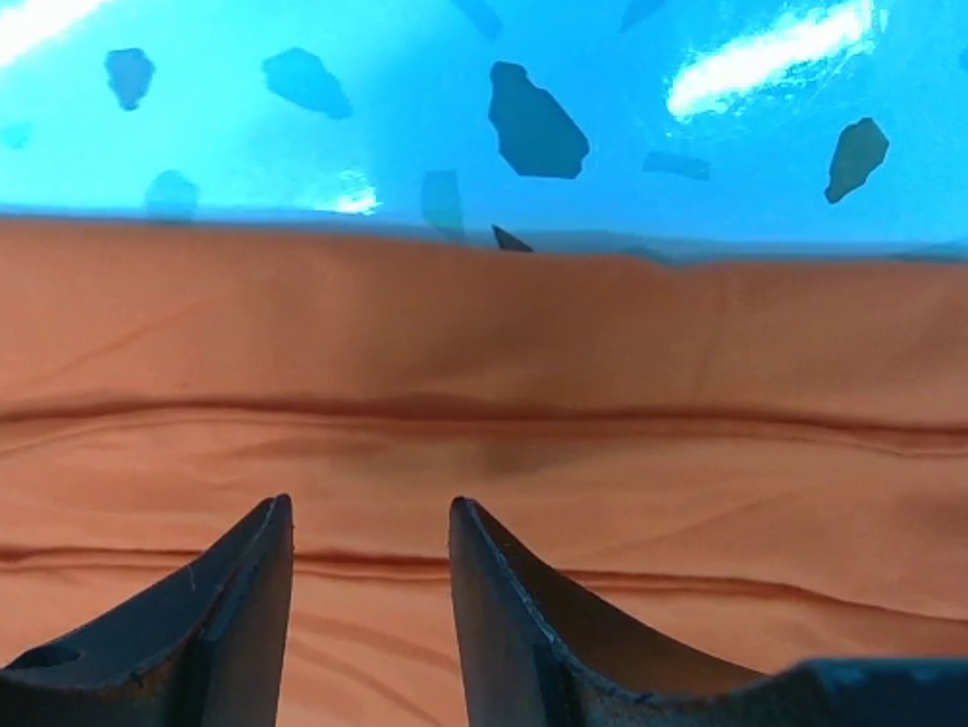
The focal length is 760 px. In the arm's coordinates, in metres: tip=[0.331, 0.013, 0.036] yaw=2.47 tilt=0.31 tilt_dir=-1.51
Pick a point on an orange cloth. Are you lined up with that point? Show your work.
Orange cloth: at (6, 415)
Where the gripper would land: (391, 442)
Offset right in the image ~ -0.098 m
Offset up in the image ~ -0.007 m (measured parallel to the ground, though from here the point appears above the landing spot)
Image right, in the arm's axes = (cos(yaw), sin(yaw)) = (cos(2.47), sin(2.47)) = (-0.783, 0.622)
Image up, in the arm's axes = (-sin(yaw), cos(yaw)) = (-0.622, -0.783)
Move = offset right * image right + offset up * image up = -0.098 * (-0.783, 0.622) + (-0.007) * (-0.622, -0.783) = (0.081, -0.055) m
Goal = tip + move = (0.331, 0.013) + (0.081, -0.055) = (0.412, -0.042) m
Distance to move = sqrt(0.081**2 + (-0.055)**2) = 0.098 m
Lined up (within 0.02 m)? 0.098 >= 0.02, so no
